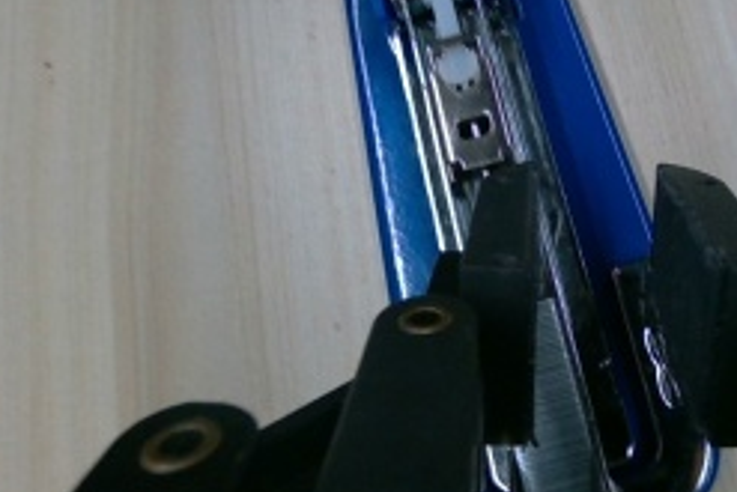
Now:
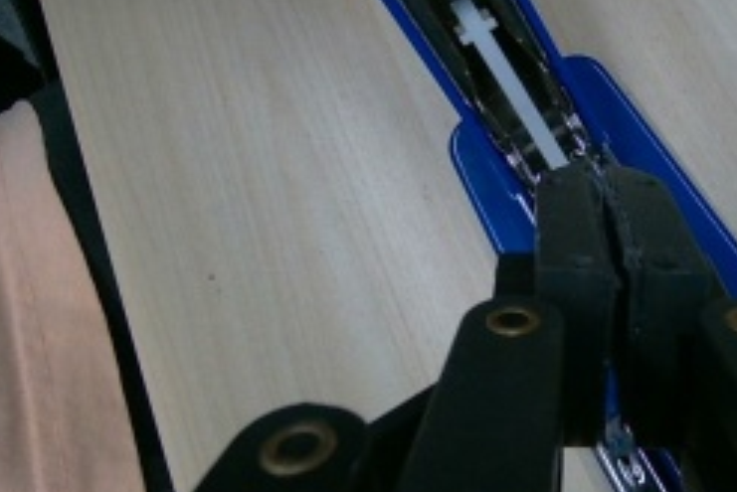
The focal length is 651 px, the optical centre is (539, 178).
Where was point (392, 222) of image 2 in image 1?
[264, 53]
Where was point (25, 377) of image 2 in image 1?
out of view
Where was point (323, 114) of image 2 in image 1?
out of view
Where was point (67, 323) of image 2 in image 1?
out of view
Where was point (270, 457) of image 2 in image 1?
on the gripper
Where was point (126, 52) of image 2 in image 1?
out of view
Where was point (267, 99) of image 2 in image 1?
out of view
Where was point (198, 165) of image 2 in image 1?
out of view
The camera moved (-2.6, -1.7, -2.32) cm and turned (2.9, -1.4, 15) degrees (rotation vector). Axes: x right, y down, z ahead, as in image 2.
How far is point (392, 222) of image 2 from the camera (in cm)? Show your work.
Match in image 1: (264, 53)
Lens distortion: small
With the camera's turn undone = (264, 53) rotated by (-2.9, 1.4, -15) degrees = (266, 160)
Shift in x = 266 - 392 = -126 px
Pixels from centre = 266 - 539 = -273 px
Depth = (focal length · move right - pixels from centre · move ahead) / shift = (651 · (-2.6) - (-273) · (-2.32)) / (-126) = (-1692.6 - 633.36) / (-126) = -2325.96 / (-126) = 18.5 cm
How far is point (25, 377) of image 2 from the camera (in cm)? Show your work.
Match in image 1: out of view, so can't triangulate
Estimated depth ≈ 19.5 cm
